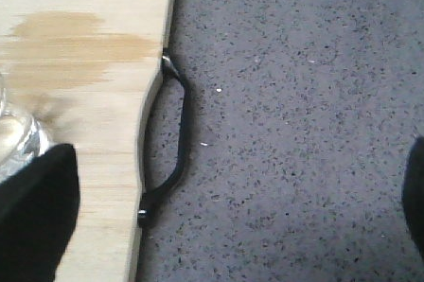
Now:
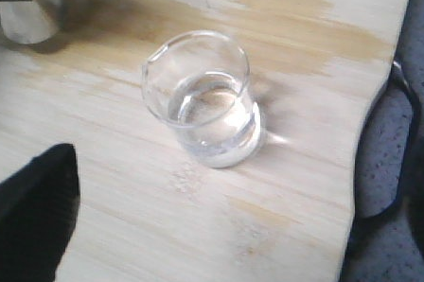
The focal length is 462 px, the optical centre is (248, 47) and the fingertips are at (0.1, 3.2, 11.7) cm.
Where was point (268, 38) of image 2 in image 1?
[47, 61]
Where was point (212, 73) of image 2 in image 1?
out of view
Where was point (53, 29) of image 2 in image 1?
out of view
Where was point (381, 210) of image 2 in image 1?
[167, 179]
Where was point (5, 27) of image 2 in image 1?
out of view
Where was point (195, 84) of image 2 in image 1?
out of view
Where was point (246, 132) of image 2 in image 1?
[30, 148]
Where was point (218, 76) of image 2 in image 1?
out of view
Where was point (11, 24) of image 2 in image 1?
out of view
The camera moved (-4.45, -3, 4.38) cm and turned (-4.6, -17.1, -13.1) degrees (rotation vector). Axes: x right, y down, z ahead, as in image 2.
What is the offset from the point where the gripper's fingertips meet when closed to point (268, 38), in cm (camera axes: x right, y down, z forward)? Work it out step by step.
Same point in image 1: (47, 61)
Lens distortion: small
With the camera's turn undone = (47, 61) rotated by (4.6, 17.1, 13.1) degrees = (201, -3)
Parallax in x = 201 - 268 = -67 px
Pixels from centre = 201 - 248 = -47 px
Depth = (focal length · move right - pixels from centre · move ahead) / parallax = (462 · (-4.45) - (-47) · 4.38) / (-67) = (-2055.9 - (-205.86)) / (-67) = -1850.04 / (-67) = 27.6 cm
Right of the camera = (x - centre x) · depth / focal length = (268 - 248) · 27.6 / 462 = 1.2 cm
Down from the camera = (y - centre y) · depth / focal length = (38 - 47) · 27.6 / 462 = -0.5 cm
Offset = (right, down, depth) - fingertips = (1.2, -0.5, 27.6) - (0.1, 3.2, 11.7) = (1.1, -3.7, 15.9) cm
Between the fingers? no
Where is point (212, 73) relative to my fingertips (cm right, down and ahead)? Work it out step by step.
Same point in image 1: out of view, so can't triangulate
Depth ≈ 26.2 cm
Right of the camera = (x - centre x) · depth / focal length = (212 - 248) · 26.2 / 462 = -2.0 cm
Down from the camera = (y - centre y) · depth / focal length = (73 - 47) · 26.2 / 462 = 1.5 cm
Offset = (right, down, depth) - fingertips = (-2.0, 1.5, 26.2) - (0.1, 3.2, 11.7) = (-2.1, -1.7, 14.5) cm
Between the fingers? no
